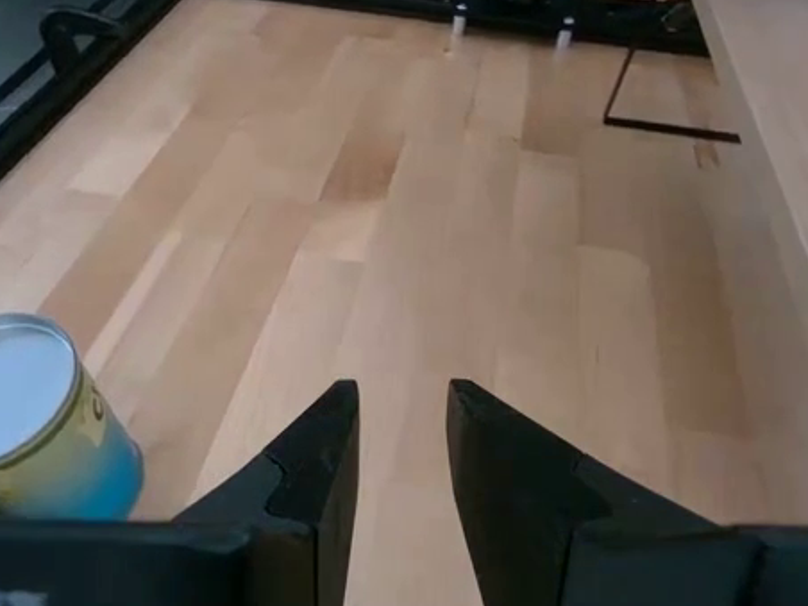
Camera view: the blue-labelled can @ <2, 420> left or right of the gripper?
Left.
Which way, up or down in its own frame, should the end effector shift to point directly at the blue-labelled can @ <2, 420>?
Down.
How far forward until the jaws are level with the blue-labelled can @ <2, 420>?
85 millimetres.
